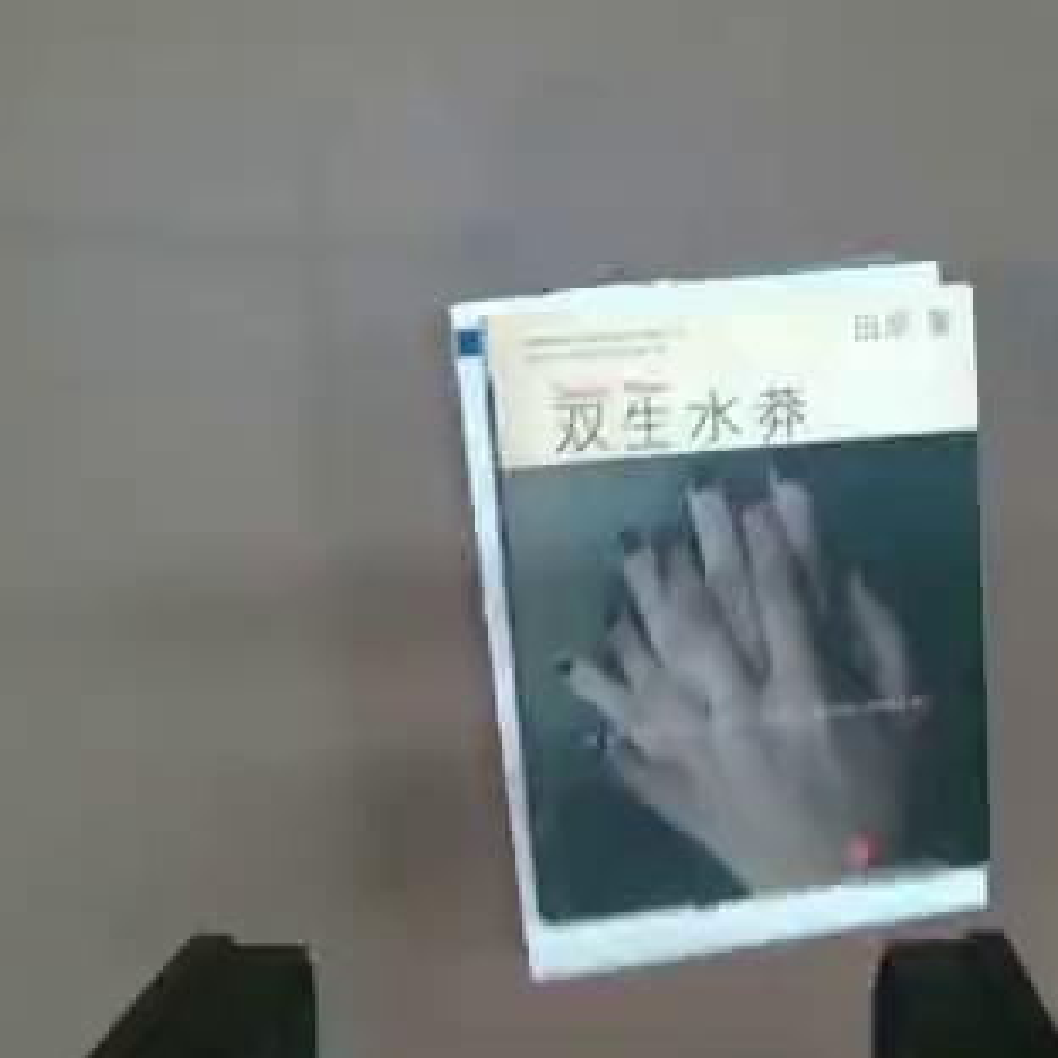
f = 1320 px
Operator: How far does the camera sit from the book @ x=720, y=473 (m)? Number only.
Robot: 0.444
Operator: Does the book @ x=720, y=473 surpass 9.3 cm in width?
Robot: yes
